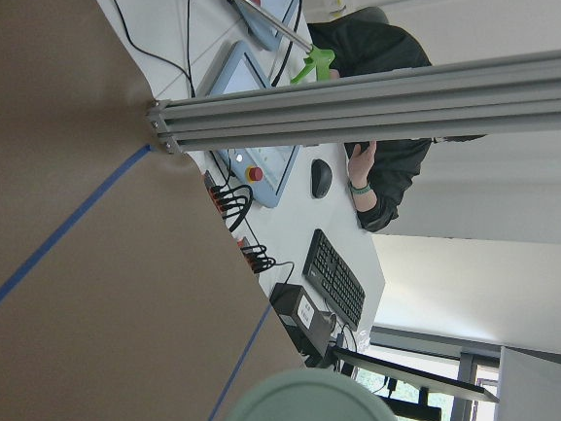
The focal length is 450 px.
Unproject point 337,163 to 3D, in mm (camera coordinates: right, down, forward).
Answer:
(174, -142, 1377)

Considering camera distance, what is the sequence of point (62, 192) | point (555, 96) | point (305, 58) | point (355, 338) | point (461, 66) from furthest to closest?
point (355, 338) → point (305, 58) → point (62, 192) → point (461, 66) → point (555, 96)

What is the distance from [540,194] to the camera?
225.6 cm

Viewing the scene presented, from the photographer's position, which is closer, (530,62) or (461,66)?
(530,62)

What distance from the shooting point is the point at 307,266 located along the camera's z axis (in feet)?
3.871

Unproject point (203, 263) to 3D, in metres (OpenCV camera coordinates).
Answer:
(-0.114, 0.080, 0.669)

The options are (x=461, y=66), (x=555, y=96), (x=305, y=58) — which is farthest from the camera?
(x=305, y=58)

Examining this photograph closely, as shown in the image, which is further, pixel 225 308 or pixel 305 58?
pixel 305 58

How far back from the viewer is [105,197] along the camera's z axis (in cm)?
51.7

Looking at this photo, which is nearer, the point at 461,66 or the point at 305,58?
the point at 461,66

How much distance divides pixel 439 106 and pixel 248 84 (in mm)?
555

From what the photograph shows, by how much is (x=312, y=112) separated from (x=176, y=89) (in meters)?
0.381

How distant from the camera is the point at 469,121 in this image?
0.412 meters

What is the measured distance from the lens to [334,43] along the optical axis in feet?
4.366

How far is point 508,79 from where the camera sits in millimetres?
372

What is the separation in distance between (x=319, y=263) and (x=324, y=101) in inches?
32.43

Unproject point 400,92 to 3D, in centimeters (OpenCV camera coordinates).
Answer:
(10.8, -10.7, 41.2)

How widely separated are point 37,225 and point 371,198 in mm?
1165

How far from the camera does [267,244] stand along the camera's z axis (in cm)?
101.8

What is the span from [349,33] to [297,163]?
464 mm

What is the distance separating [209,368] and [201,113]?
392 millimetres

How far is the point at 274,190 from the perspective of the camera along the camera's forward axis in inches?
38.97

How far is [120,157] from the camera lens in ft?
1.750
